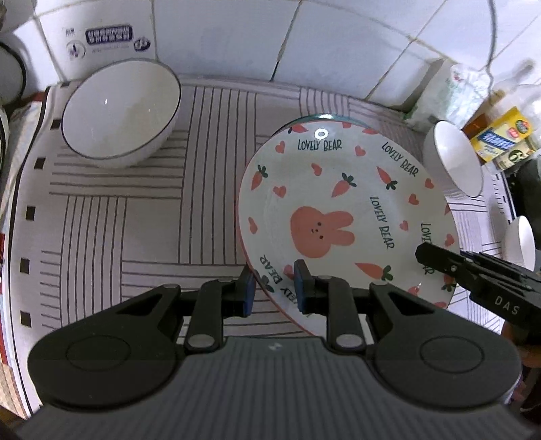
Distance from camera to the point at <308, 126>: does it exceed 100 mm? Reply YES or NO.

YES.

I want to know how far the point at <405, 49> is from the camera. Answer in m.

Somewhere near 0.233 m.

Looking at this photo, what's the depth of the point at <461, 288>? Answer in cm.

It's 26.7 cm away.

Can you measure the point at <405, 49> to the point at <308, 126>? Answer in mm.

Estimated: 193 mm.

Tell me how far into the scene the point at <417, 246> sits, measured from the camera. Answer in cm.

About 19.1 cm from the camera.

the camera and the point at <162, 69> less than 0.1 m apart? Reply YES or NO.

NO.

